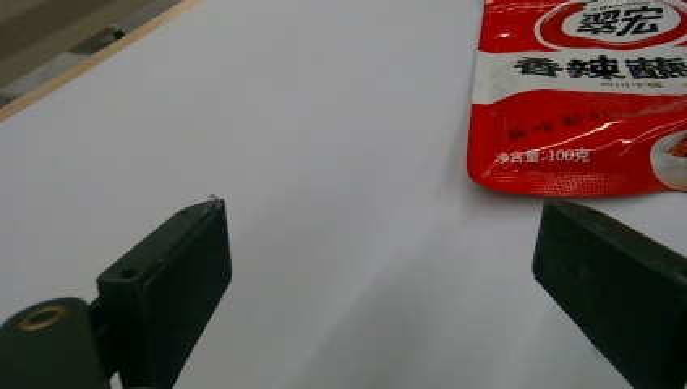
Find the depth of the surface at x=287, y=239.
17.8 centimetres
Which is nearer to us in this shot, the surface at x=13, y=151 or the surface at x=187, y=198?
the surface at x=187, y=198
Ranking the surface at x=117, y=114 and the surface at x=457, y=169 by distance from the camera, which comes out farther?
the surface at x=117, y=114
